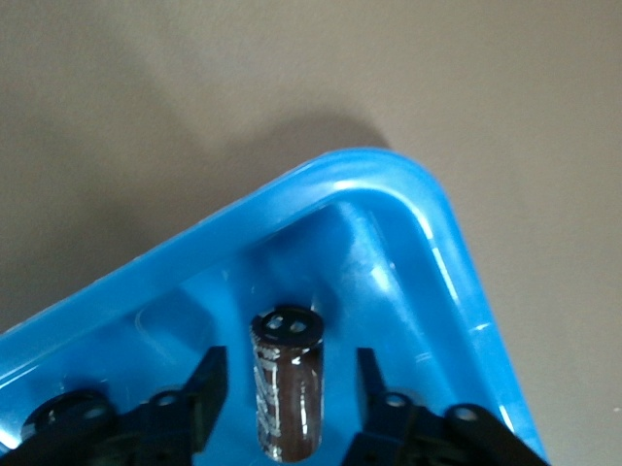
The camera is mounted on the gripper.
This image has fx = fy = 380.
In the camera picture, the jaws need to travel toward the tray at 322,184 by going up.
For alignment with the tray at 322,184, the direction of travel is right.
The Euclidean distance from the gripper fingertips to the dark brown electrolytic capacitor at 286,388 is 0.017 metres.
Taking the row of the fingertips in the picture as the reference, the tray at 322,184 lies above it.
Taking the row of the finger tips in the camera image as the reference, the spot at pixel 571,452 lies below it.
